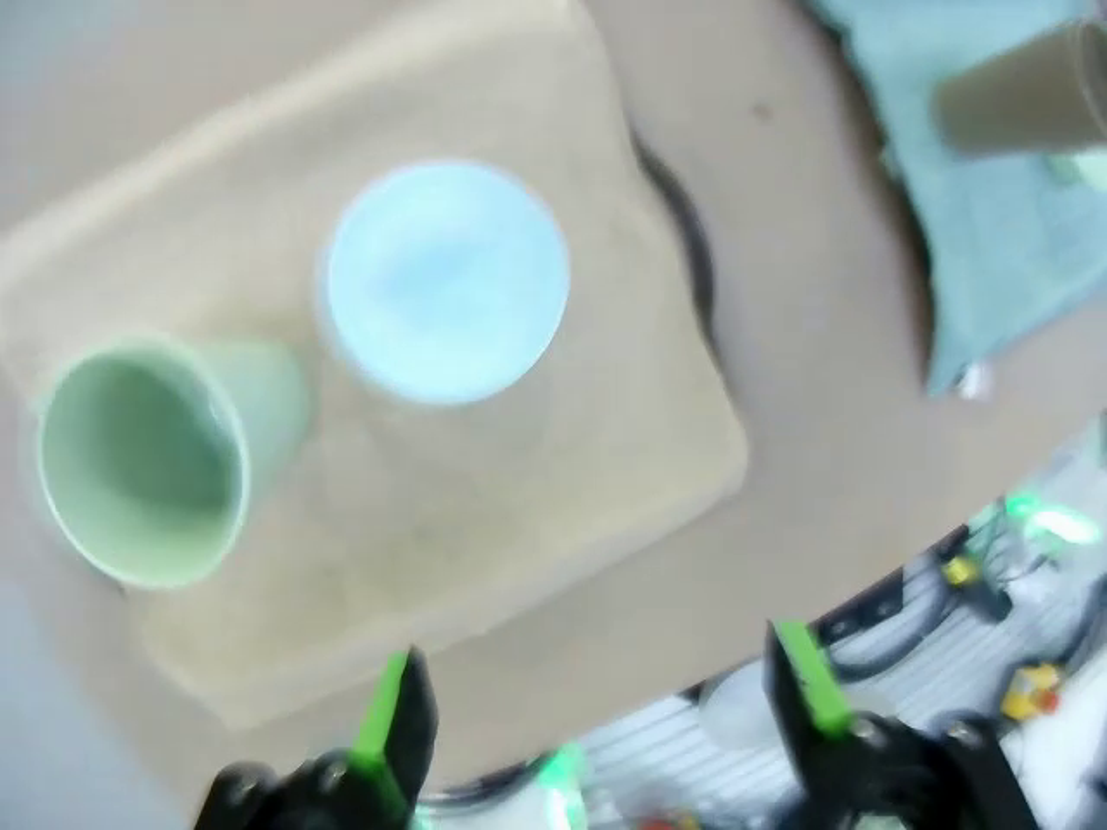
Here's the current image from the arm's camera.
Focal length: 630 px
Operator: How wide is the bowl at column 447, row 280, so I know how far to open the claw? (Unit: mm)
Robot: 116 millimeters
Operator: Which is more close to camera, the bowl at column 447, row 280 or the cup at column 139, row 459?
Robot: the cup
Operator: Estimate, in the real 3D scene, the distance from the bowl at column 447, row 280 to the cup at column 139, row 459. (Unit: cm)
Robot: 16.3 centimeters
